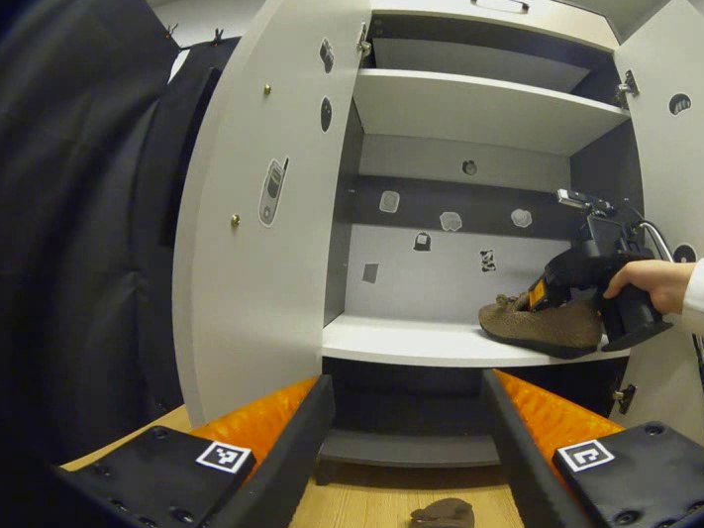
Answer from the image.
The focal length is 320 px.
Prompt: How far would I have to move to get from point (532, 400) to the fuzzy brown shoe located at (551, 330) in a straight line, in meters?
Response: Best guess: 0.290 meters.

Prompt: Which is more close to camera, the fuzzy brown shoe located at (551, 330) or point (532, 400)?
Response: Point (532, 400) is nearer the lens.

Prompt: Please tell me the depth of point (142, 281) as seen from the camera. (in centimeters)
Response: I'd say 87.4 centimeters.

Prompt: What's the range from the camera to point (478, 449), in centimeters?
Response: It's 38.6 centimeters away.

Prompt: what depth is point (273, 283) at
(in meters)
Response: Close to 0.251 meters.

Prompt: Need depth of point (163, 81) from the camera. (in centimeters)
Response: 77.8 centimeters.

